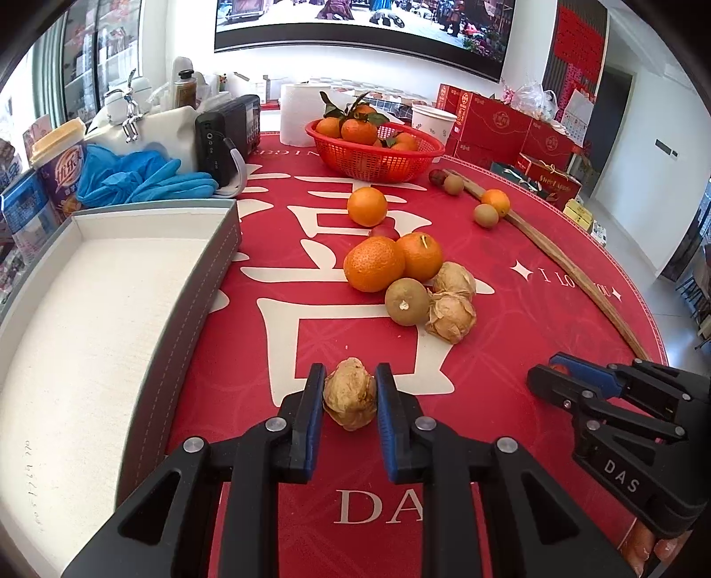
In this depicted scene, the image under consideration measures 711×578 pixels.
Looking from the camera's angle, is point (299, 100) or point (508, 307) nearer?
point (508, 307)

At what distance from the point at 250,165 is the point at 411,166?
7.90 inches

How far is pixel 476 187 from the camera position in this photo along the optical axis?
0.309 m

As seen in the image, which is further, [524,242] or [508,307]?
[524,242]

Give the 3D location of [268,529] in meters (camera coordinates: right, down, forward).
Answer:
(-0.017, 0.047, 0.041)

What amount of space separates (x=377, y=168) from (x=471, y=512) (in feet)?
0.943

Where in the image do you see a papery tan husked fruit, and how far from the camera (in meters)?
(350, 393), 0.103 meters

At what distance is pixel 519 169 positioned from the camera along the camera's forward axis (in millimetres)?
1120

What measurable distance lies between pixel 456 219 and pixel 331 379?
8.78 inches

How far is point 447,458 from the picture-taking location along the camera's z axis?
62 mm

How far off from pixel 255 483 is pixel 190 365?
3.95 inches

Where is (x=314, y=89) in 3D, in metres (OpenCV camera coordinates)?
(-0.048, -0.303, 0.297)

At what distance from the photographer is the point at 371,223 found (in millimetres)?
214

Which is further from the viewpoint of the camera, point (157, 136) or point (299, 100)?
point (299, 100)

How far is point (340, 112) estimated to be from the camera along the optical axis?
0.277 metres

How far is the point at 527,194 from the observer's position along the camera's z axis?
37.4cm

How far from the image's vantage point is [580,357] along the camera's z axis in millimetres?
158

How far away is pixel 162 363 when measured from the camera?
97 mm
